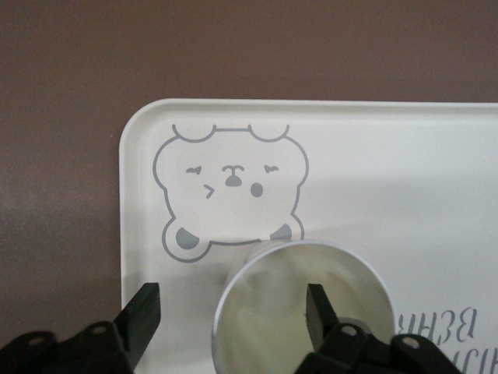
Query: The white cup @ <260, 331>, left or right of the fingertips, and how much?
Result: Right: 0.6 inches.
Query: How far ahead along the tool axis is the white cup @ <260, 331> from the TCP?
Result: ~1.0 inches.
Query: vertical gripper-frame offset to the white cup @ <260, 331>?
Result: Down: 1.2 inches.
